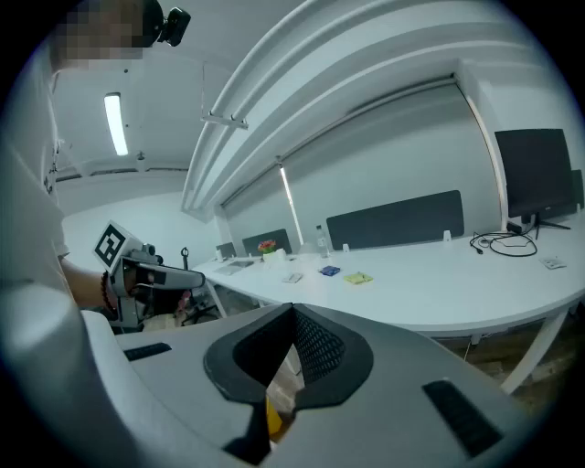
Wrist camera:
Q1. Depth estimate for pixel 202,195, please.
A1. Somewhere near 2386 millimeters.

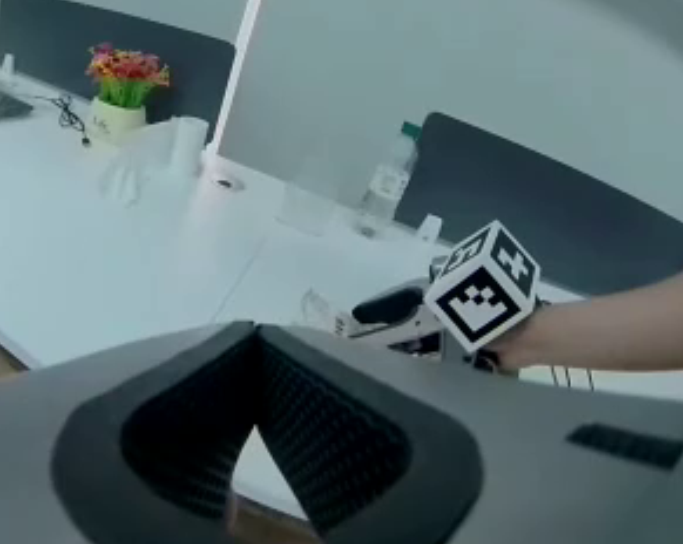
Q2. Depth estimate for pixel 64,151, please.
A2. Somewhere near 461 millimeters.

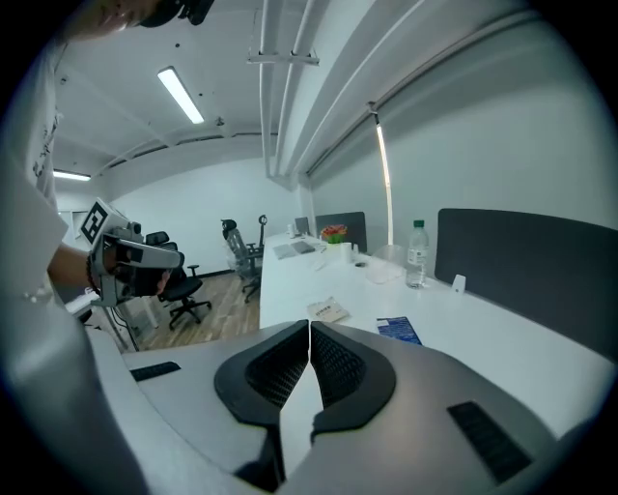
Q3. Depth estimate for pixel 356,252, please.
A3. Somewhere near 875 millimeters.

